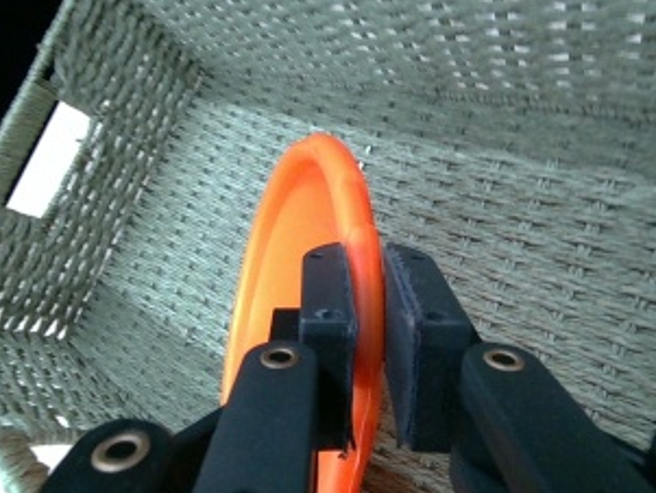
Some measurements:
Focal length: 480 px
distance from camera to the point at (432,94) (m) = 0.274
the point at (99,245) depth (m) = 0.364
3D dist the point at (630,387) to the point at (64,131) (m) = 0.534
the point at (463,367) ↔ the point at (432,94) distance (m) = 0.235
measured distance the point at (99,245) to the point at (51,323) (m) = 0.068
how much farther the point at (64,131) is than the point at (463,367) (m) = 0.426
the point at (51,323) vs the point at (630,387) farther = point at (51,323)
